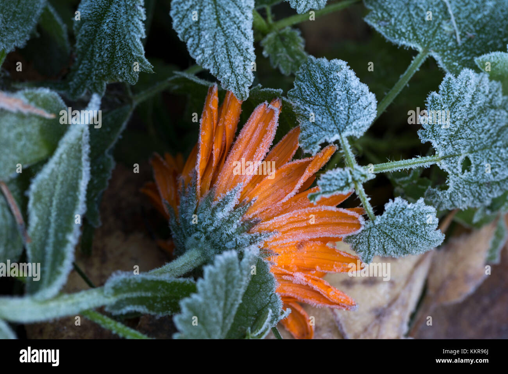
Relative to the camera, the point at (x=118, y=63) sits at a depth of 18.3 cm.
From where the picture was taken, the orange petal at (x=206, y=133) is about 17.8 cm away.
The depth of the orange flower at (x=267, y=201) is 17.8 cm.
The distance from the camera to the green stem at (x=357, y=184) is 16.9 cm.
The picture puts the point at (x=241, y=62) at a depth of 17.4 cm.
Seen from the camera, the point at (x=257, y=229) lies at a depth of 17.7 cm.
